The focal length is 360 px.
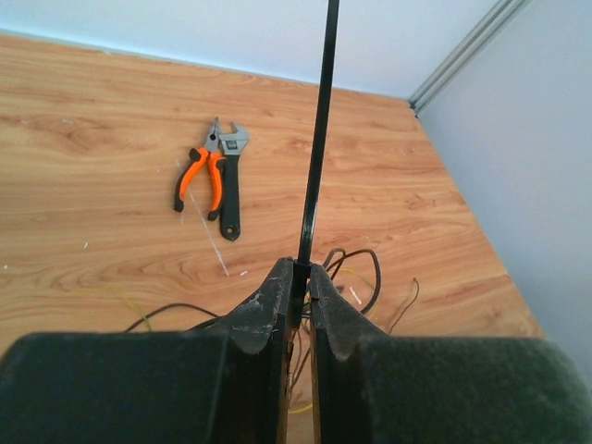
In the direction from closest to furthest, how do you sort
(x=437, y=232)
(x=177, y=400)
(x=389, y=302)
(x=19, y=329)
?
(x=177, y=400) < (x=19, y=329) < (x=389, y=302) < (x=437, y=232)

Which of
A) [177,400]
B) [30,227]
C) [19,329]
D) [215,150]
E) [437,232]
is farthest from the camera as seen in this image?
[437,232]

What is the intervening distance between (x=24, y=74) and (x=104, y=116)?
95 mm

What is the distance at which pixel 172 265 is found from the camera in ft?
1.27

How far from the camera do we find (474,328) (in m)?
0.56

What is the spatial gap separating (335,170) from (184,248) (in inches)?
11.48

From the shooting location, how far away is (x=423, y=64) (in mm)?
793

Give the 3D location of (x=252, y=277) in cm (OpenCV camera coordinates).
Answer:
(-5.7, 6.1, 42.7)

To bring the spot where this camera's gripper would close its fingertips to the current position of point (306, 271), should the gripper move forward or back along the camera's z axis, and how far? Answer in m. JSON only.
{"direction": "back", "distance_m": 0.019}

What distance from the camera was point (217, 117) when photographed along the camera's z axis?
1.651 feet

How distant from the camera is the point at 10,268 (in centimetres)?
31.7

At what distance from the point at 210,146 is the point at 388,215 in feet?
1.00

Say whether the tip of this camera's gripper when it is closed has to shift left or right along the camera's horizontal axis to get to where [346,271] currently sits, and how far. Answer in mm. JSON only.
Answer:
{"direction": "right", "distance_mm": 62}

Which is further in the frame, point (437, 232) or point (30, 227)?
point (437, 232)

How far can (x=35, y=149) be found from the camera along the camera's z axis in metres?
0.38

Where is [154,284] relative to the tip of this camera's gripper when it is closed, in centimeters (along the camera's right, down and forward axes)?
(-15.0, 4.2, 22.0)

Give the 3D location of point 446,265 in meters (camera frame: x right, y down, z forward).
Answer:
(0.244, 0.067, 0.608)

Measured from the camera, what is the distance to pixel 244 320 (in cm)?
8.6

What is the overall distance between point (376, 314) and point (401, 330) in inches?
1.70

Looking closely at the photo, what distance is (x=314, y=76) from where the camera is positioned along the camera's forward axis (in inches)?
27.63

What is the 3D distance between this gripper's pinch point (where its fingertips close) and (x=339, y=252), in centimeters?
36.5

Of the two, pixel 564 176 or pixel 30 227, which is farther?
pixel 564 176

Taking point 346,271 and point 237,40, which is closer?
point 346,271

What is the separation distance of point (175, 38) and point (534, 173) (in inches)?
26.81

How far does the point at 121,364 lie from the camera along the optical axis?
32mm

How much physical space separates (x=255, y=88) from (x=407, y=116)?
0.38 m

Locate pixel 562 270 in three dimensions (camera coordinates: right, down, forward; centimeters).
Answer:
(48.4, 8.4, 66.1)
